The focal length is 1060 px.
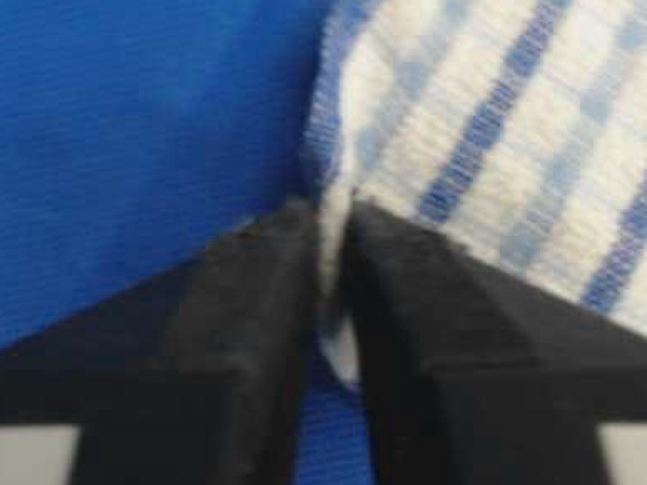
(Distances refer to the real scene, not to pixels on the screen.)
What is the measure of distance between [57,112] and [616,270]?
0.311 ft

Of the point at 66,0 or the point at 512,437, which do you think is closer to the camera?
the point at 512,437

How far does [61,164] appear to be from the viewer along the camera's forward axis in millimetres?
165

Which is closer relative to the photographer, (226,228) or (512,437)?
(512,437)

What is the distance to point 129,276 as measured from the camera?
16.4cm

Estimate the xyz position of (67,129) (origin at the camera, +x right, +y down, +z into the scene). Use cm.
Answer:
(-4.0, -1.8, 16.6)

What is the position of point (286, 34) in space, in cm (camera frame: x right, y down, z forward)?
(-0.6, -3.3, 16.9)

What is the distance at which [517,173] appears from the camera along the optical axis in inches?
7.04

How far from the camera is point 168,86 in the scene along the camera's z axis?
16.7cm

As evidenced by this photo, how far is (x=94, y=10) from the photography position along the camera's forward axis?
0.168 meters

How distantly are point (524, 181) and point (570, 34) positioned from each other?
2.7 cm

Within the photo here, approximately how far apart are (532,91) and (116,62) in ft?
0.228

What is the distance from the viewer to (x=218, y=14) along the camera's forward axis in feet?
0.553

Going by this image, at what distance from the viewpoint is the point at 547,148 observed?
0.179m

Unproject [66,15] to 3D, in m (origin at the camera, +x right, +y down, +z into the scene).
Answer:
(-0.041, -0.036, 0.168)

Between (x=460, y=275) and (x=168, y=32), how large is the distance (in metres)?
0.080

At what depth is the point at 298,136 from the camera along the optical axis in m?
0.167

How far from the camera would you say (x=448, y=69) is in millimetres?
179

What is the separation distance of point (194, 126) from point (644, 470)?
0.111 meters

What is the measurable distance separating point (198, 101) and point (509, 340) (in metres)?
0.093
